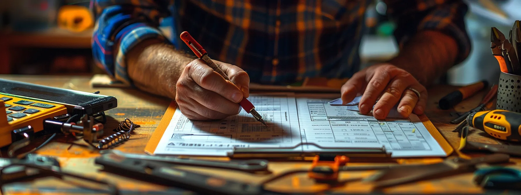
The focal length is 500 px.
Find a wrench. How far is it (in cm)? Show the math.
Pixel: (205, 164)
Endpoints: (99, 151), (268, 170)
Span in pixels = sqrt((268 - 99)^2 + (170 - 151)^2) = 170 px
True span: about 17.9 cm
Distance from the camera = focal length * true span / span in pixels = 500 * 17.9 / 170 = 52.6 cm
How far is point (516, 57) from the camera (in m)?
0.64
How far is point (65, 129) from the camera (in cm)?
60.8
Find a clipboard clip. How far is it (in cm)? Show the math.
Pixel: (307, 154)
Endpoints: (228, 152), (391, 152)
Span in pixels = 391 - 228 = 163 px
True span: about 18.1 cm
Distance from the camera = focal length * true span / span in pixels = 500 * 18.1 / 163 = 55.5 cm
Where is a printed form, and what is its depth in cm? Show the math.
Pixel: (298, 129)
Endpoints: (164, 131), (431, 135)
Span in pixels = sqrt((431 - 164)^2 + (135 - 131)^2) = 267 px
True span: about 33.7 cm
Distance from the camera = focal length * true span / span in pixels = 500 * 33.7 / 267 = 63.1 cm
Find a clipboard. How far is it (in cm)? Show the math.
Pixel: (282, 152)
Endpoints: (150, 137), (453, 148)
Span in pixels = sqrt((453 - 150)^2 + (148 - 137)^2) = 303 px
True span: about 34.9 cm
Distance from the camera = focal length * true span / span in pixels = 500 * 34.9 / 303 = 57.6 cm
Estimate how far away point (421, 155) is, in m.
0.56
